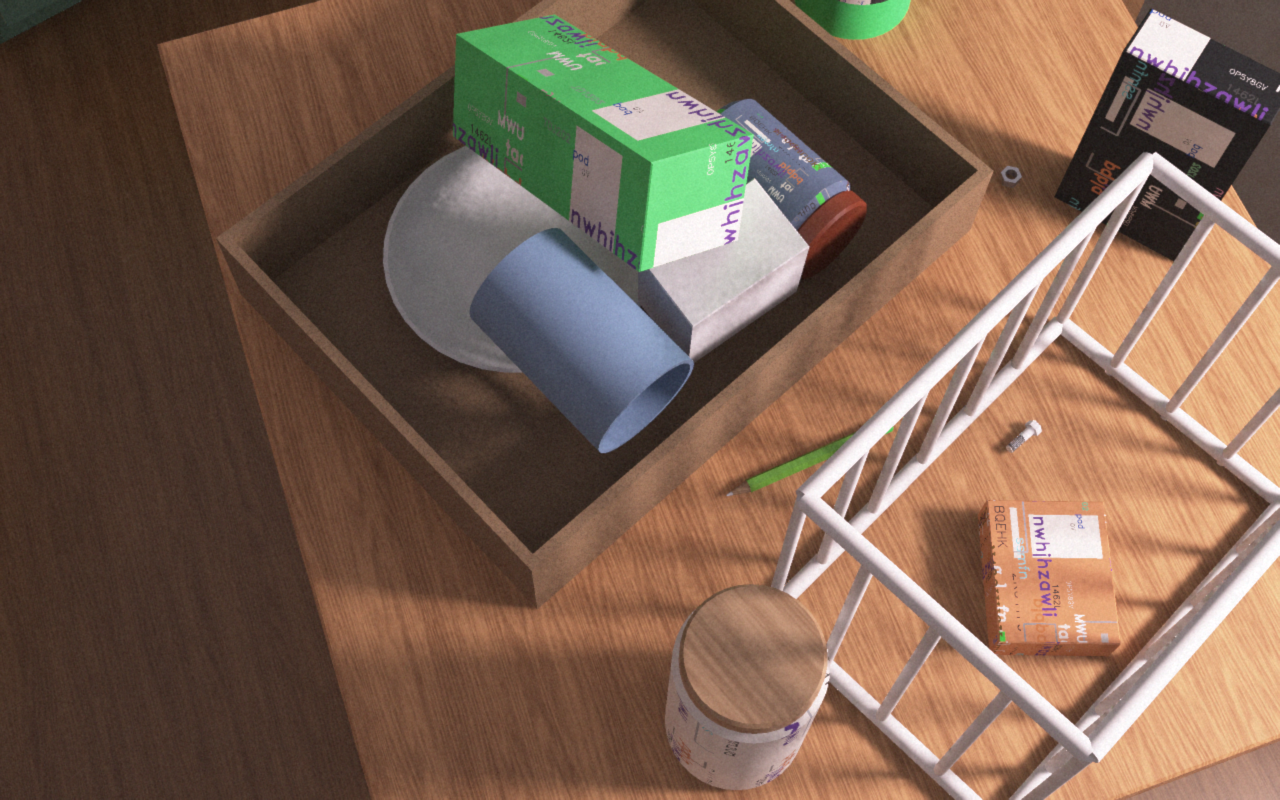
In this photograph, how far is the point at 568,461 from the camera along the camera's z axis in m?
1.028

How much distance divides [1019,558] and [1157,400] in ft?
0.510

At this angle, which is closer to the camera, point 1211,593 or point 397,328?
point 1211,593

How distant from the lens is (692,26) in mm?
1173

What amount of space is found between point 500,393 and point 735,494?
0.168 meters

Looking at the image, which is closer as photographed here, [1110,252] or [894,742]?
[894,742]

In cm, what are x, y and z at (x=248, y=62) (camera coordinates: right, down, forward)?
(-28.3, -24.4, 115.7)

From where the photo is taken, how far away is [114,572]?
164.0 centimetres

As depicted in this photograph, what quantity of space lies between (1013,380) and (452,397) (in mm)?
368

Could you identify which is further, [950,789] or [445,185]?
[445,185]

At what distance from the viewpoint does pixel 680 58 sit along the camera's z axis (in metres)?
1.161

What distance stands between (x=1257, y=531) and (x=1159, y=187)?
0.770ft

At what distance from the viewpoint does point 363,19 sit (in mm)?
1174

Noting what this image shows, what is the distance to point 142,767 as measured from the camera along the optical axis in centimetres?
155.8

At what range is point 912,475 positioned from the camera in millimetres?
1018

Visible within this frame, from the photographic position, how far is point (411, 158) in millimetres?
1099

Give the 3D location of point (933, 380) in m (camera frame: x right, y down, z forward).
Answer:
(0.152, -0.010, 0.829)
